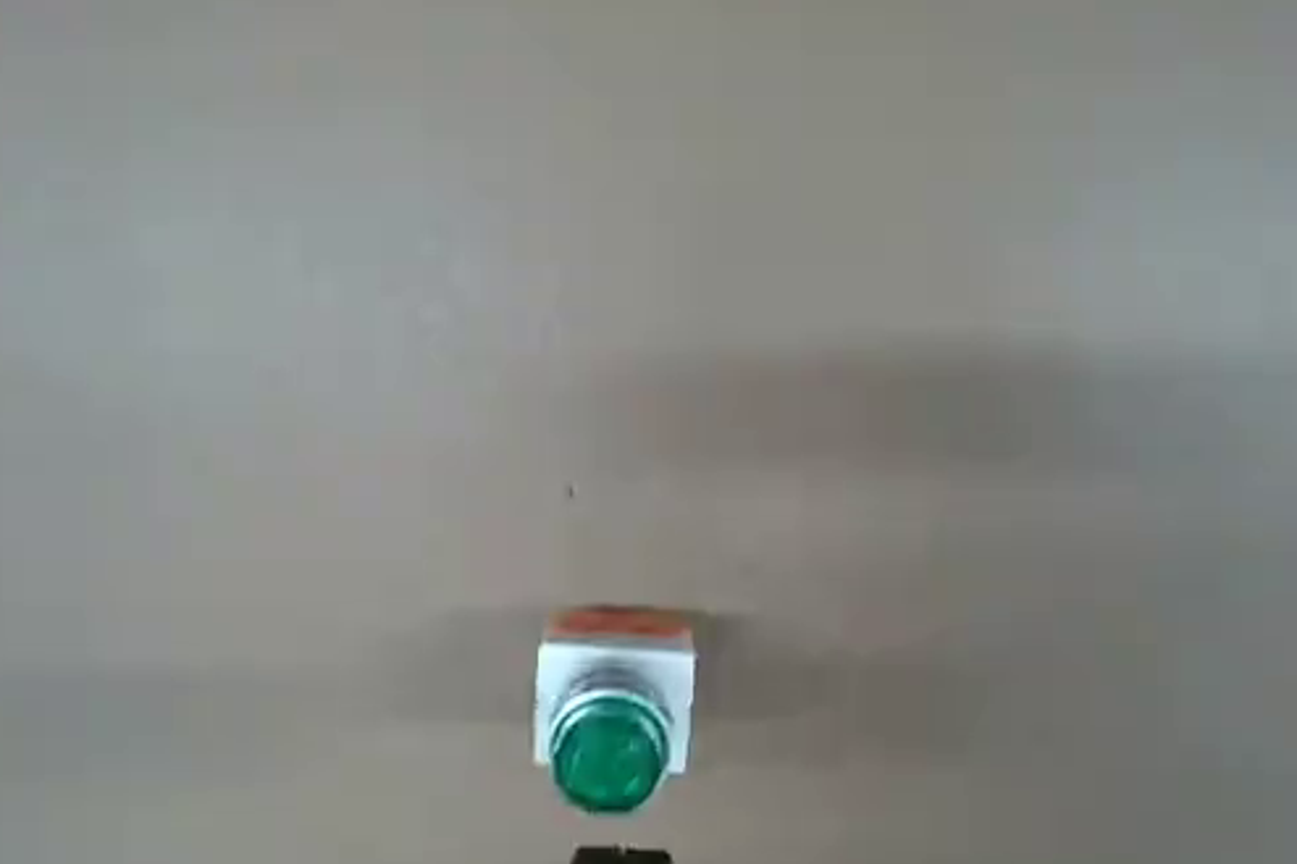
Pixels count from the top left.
In camera coordinates, the green button switch has a depth of 0.212 m.
Side to side, the width of the green button switch is about 0.024 m.
